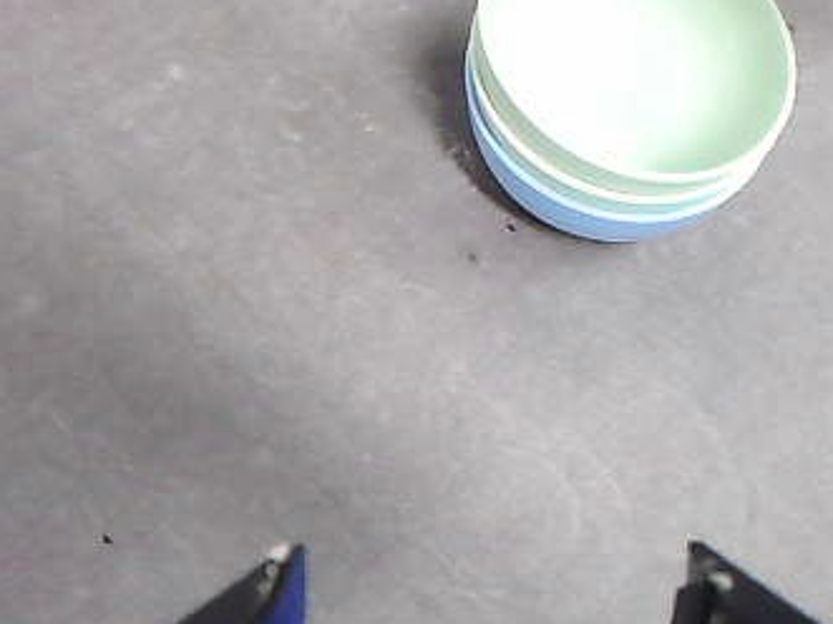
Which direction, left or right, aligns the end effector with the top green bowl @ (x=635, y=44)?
right

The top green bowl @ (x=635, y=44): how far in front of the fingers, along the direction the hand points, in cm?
42.8

